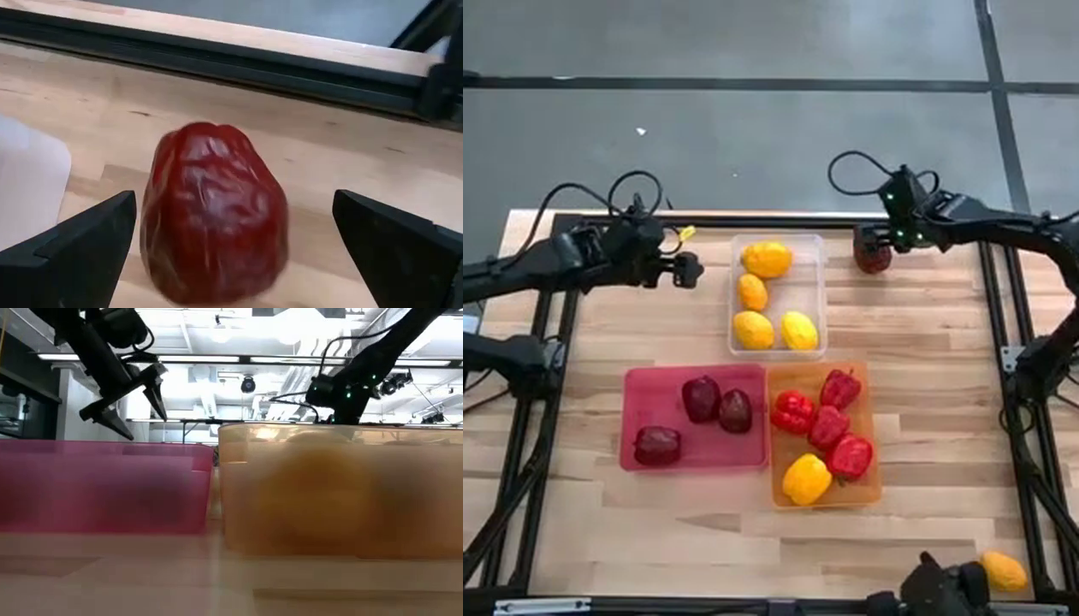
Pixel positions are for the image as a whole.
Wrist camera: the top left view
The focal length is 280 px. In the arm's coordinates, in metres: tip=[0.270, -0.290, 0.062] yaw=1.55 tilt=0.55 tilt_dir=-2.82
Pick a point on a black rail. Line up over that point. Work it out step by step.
Black rail: at (192, 64)
Spot straight below the gripper: (241, 202)
Offset right in the image ≈ -0.037 m
Offset up in the image ≈ 0.089 m
Image right, in the arm's axes = (cos(yaw), sin(yaw)) = (cos(1.55), sin(1.55)) = (0.021, 1.000)
Image up, in the arm's axes = (-sin(yaw), cos(yaw)) = (-1.000, 0.021)
Move = offset right × image right + offset up × image up = -0.037 × (0.021, 1.000) + 0.089 × (-1.000, 0.021) = (-0.090, -0.035) m
Goal = tip + move = (0.270, -0.290) + (-0.090, -0.035) = (0.180, -0.325) m
Length of the move = √((-0.090)² + (-0.035)²) = 0.097 m
Lined up already (within 0.02 m)? 0.097 ≥ 0.02, so no
